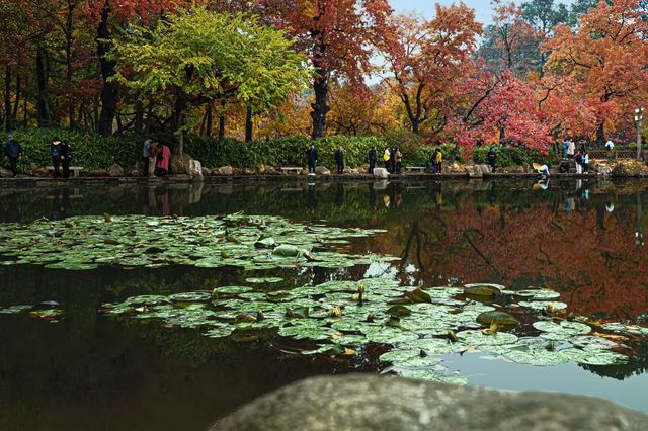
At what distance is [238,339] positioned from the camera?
4.72 metres

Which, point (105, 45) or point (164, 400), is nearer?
point (164, 400)

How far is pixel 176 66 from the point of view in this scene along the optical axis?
22656mm

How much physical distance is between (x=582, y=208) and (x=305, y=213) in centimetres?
735

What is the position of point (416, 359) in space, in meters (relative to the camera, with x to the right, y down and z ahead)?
(0.65, 1.01, 4.23)

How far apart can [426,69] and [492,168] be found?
256 inches

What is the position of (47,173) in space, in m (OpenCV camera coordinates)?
(-10.33, -1.57, 22.62)

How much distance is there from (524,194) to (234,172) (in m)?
12.5

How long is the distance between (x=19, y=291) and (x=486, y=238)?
735 centimetres

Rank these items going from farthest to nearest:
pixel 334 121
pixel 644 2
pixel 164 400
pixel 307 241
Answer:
pixel 644 2 > pixel 334 121 > pixel 307 241 > pixel 164 400

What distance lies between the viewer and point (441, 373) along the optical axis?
4012 millimetres

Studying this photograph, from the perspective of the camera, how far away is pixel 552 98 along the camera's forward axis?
34.9 metres

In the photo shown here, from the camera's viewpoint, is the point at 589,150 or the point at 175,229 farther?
the point at 589,150

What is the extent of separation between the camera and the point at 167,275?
277 inches

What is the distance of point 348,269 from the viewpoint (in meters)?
7.53

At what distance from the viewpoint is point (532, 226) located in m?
12.1

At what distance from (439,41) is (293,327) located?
2863 centimetres

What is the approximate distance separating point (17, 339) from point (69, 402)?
4.61ft

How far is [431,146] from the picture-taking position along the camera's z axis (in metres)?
32.6

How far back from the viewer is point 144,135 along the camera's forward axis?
83.9 feet

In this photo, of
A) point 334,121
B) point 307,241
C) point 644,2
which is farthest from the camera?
point 644,2

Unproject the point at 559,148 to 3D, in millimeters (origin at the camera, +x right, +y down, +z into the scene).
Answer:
(15289, -4373, 39406)

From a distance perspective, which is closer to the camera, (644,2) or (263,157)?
(263,157)
